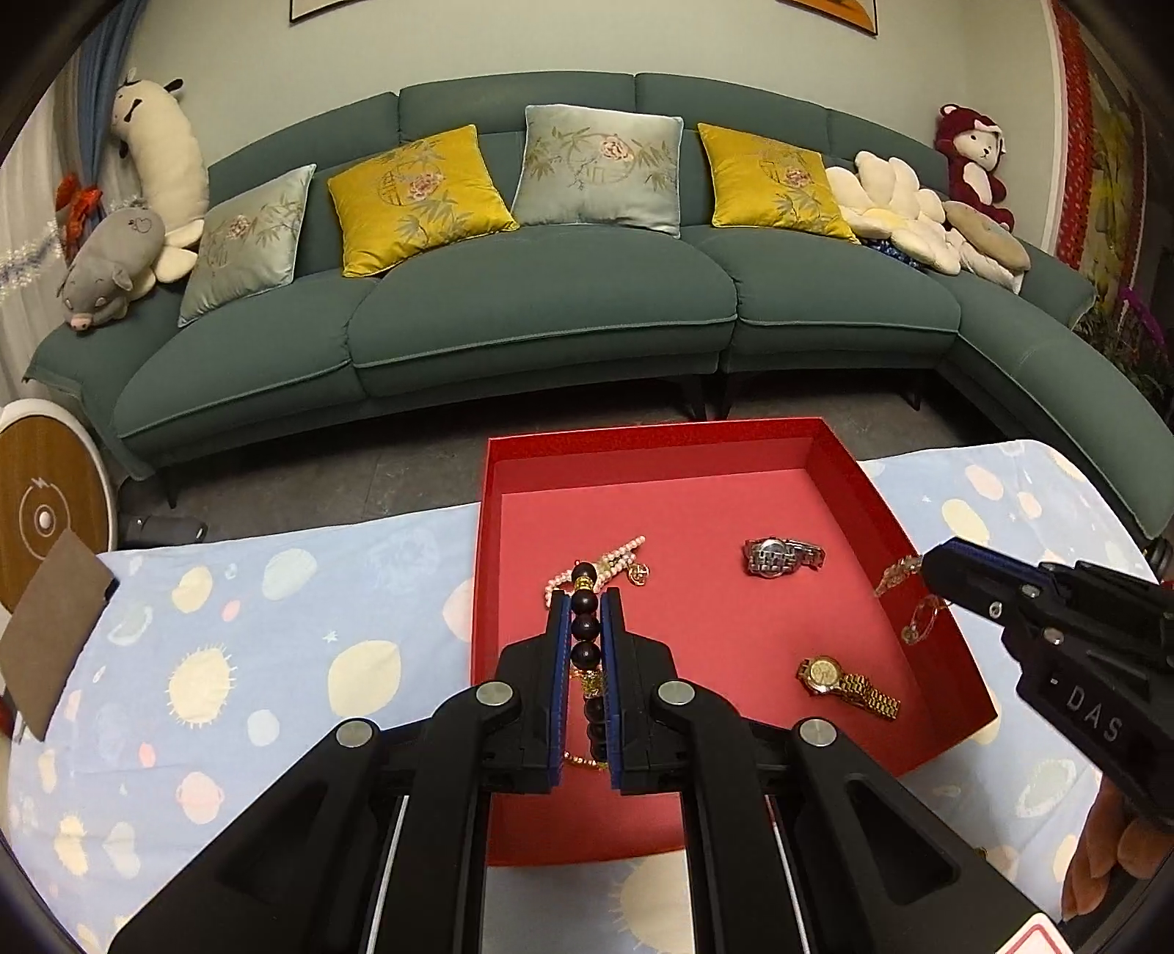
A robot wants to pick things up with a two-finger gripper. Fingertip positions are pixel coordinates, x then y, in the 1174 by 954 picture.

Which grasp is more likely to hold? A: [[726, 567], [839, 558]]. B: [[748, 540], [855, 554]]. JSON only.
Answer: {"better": "A", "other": "slips"}

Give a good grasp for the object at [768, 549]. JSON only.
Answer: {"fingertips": [[726, 552], [838, 569]]}

